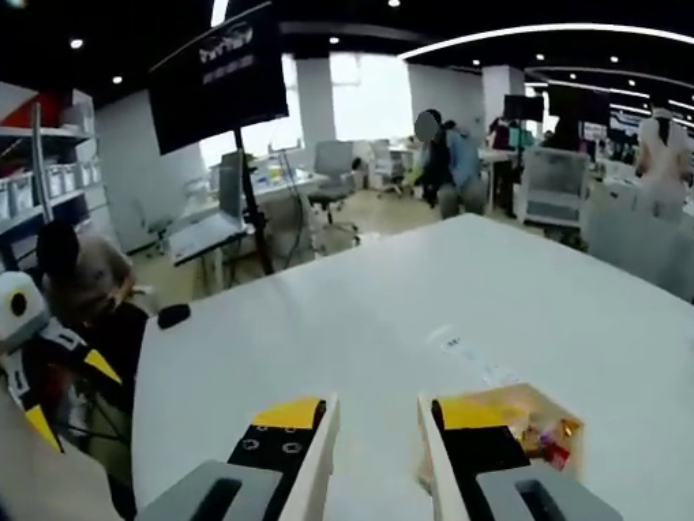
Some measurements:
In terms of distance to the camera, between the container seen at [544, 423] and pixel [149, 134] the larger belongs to pixel [149, 134].
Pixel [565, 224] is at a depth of 1.47m.
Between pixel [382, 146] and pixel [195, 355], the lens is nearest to pixel [195, 355].
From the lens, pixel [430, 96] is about 5.11m away.
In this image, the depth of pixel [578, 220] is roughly 1.41m.
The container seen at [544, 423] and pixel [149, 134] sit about 4.86m from each other.
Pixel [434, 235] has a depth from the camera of 0.92m.
